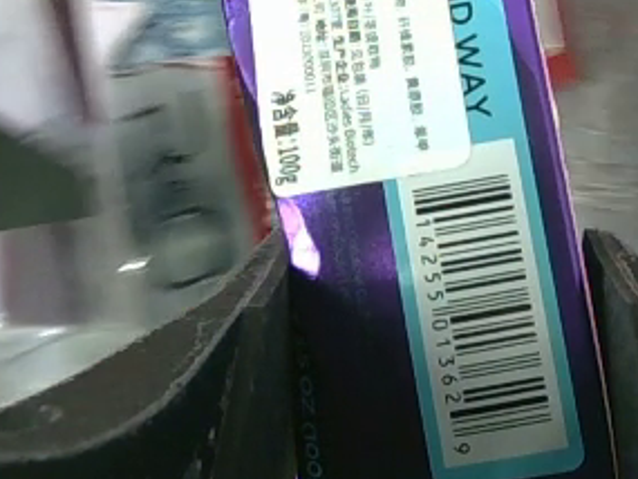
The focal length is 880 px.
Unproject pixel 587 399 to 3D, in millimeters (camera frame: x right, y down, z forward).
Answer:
(34, 21, 112)

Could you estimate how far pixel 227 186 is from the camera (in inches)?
10.74

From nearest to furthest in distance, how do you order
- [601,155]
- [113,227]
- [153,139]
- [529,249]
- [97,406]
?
[97,406]
[529,249]
[601,155]
[153,139]
[113,227]

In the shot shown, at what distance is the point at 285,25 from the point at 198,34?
16.9 cm

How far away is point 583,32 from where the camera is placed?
268 millimetres

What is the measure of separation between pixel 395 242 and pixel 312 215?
1.2 cm

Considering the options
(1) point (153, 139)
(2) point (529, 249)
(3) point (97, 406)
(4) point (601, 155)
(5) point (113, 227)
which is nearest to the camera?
(3) point (97, 406)

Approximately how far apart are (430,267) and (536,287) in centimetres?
1.4

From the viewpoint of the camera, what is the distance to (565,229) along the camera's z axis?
0.11m

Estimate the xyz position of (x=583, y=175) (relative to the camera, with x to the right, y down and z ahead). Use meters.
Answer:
(0.082, -0.019, 0.264)

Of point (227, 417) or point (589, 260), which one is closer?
point (227, 417)

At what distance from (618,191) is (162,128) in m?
0.14

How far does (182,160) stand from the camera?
28.1cm

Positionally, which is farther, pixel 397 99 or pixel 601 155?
pixel 601 155

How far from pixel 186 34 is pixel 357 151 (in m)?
0.18

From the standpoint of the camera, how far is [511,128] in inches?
4.52

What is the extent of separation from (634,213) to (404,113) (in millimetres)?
162

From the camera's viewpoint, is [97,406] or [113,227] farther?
[113,227]

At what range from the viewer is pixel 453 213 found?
0.12 meters

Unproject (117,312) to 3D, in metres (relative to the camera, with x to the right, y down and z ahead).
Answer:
(-0.071, 0.025, 0.334)

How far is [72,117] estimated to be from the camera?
0.30 m

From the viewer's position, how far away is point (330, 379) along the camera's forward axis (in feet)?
0.39

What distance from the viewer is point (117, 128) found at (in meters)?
0.29
